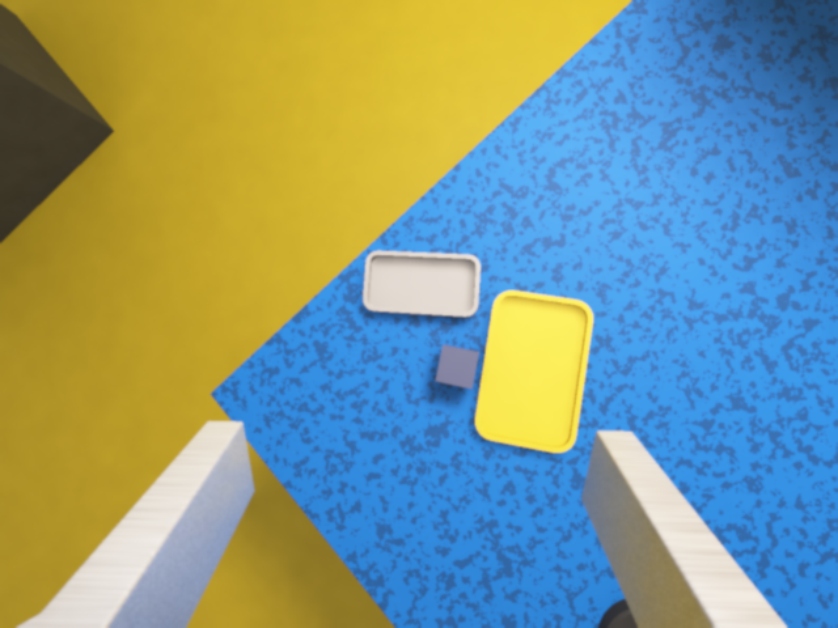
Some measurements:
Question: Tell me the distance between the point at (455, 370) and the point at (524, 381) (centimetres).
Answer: 8.7

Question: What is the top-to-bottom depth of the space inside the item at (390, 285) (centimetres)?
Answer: 1.2

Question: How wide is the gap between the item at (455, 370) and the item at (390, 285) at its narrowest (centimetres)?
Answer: 3.3

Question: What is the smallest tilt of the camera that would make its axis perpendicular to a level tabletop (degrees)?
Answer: 8

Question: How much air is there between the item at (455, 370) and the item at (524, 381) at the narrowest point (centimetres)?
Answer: 0.8

